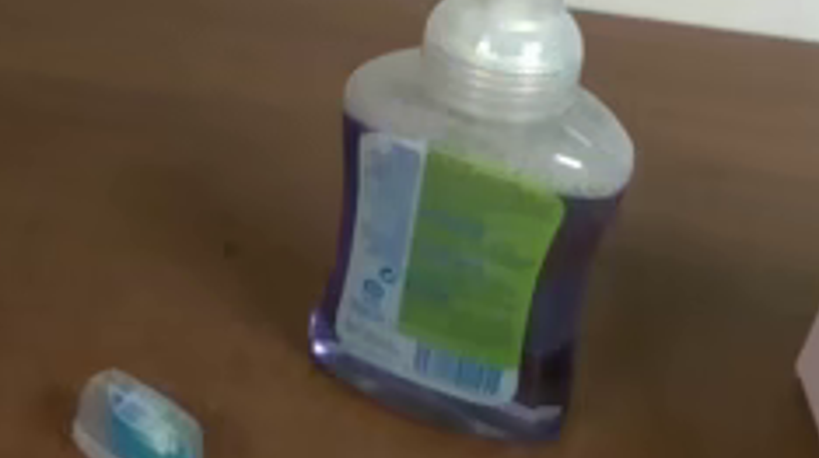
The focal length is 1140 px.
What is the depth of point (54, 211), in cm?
41.1
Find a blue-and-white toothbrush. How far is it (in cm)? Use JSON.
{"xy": [138, 438], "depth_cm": 30.0}
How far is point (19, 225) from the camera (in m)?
0.400
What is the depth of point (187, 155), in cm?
45.3
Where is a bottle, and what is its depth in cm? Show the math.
Location: (488, 152)
Endpoints: (345, 106), (628, 171)
Size in pixels = sqrt((628 - 345)^2 + (171 - 106)^2) = 290 px
Real size ≈ 7.6 cm
Depth = focal length * real size / size in pixels = 1140 * 7.6 / 290 = 29.9 cm
